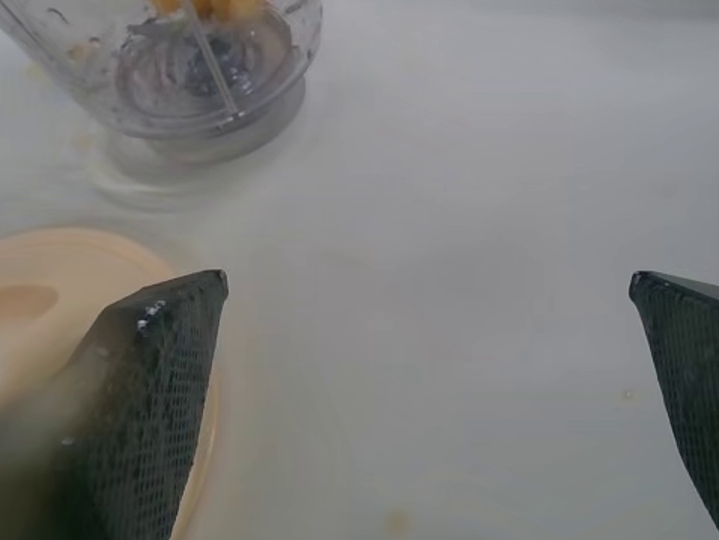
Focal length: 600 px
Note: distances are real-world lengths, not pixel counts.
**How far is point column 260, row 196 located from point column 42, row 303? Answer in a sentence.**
distance from point column 260, row 196 to point column 42, row 303 is roughly 8.3 cm

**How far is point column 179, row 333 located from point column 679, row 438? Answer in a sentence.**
distance from point column 179, row 333 to point column 679, row 438 is roughly 7.3 cm

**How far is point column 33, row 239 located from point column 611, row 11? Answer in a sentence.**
distance from point column 33, row 239 to point column 611, row 11 is roughly 25.3 cm

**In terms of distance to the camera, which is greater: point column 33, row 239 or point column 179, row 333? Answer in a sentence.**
Between point column 179, row 333 and point column 33, row 239, the one that lies farther from the camera is point column 33, row 239.

